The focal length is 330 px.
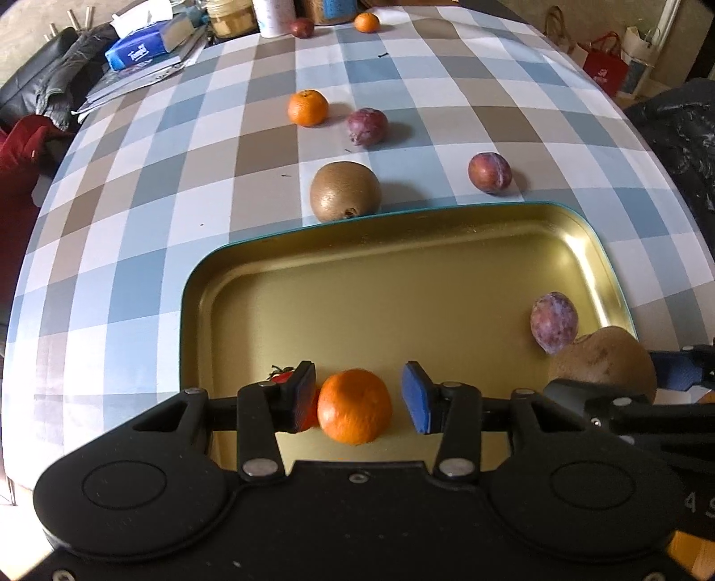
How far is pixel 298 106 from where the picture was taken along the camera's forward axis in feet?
0.936

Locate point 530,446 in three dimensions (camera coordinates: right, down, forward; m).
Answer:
(0.038, 0.035, 0.062)

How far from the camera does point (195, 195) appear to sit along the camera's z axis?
283 millimetres

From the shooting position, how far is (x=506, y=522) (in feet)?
0.139

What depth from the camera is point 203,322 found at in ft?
0.724

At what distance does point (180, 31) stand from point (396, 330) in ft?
2.164

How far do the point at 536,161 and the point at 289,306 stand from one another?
26.8 cm

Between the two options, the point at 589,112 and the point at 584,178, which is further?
the point at 589,112

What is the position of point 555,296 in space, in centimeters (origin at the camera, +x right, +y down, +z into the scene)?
(13.0, 0.4, 19.6)

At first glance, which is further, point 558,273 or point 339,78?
point 339,78

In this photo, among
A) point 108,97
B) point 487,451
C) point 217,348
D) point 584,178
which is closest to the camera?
point 487,451

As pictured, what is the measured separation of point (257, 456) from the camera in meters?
0.063

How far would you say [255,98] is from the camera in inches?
13.42

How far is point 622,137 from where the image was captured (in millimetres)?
302

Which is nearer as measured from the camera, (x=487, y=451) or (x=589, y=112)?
(x=487, y=451)

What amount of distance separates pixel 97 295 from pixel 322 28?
50.7cm

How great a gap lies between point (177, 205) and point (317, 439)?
0.246 m

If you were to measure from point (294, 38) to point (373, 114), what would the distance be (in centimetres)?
30.5

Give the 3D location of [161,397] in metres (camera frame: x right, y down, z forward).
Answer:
(-0.150, 0.080, 0.210)

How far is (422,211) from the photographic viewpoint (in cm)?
21.8

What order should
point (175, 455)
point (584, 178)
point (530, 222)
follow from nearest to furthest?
point (175, 455) < point (530, 222) < point (584, 178)

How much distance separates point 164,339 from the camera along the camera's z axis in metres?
0.227

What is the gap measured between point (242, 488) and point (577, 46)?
7.651ft
